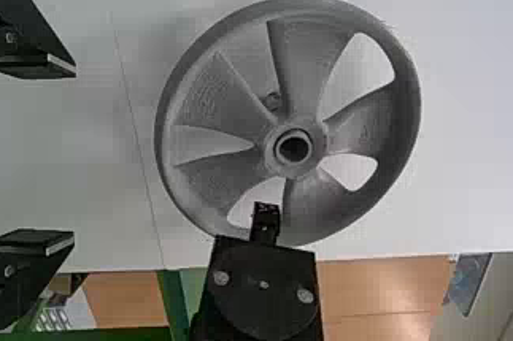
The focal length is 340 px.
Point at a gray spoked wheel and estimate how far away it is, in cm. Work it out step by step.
Position in the image: (210, 100)
Opposite edges: (160, 100), (415, 138)
Apparent size = √((415 − 160)² + (138 − 100)²) = 258 px
Real size ≈ 27.8 cm
Depth = focal length × real size ÷ apparent size = 340 × 27.8 ÷ 258 = 36.6 cm
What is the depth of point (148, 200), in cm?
53.3
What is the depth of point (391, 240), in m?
0.571
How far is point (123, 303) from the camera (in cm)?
116.3
